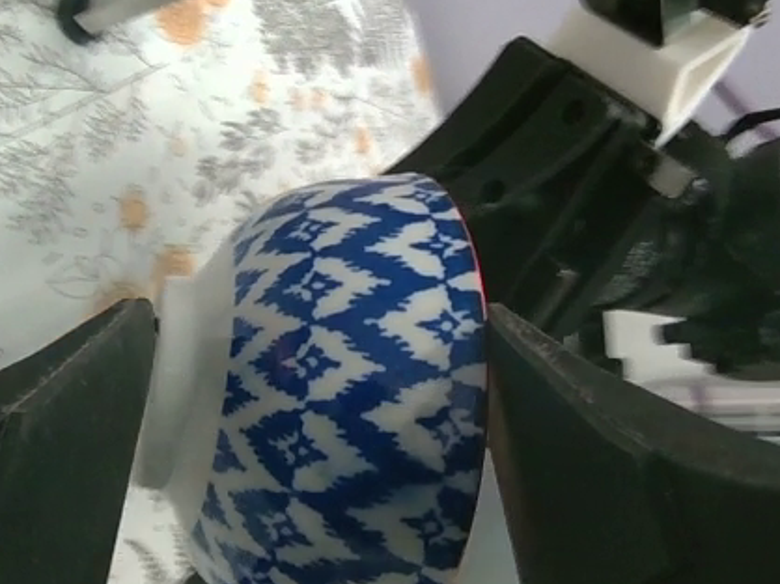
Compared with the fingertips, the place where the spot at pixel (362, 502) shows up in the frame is lower.
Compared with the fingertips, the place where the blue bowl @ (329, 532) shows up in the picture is lower.
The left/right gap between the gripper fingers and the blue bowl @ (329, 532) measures 0.004 m right.
